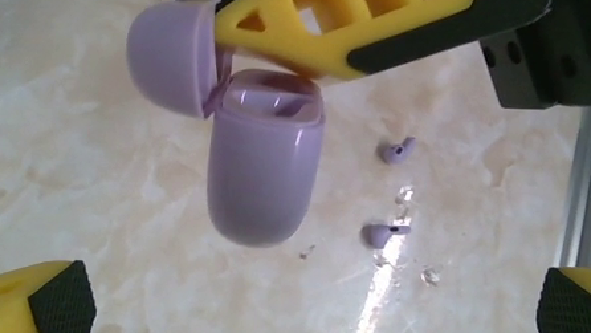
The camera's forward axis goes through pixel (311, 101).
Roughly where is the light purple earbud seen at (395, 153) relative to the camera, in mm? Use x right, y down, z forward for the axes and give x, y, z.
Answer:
[60, 37, 373]
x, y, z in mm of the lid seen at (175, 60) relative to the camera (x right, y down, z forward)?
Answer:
[-26, -8, 101]
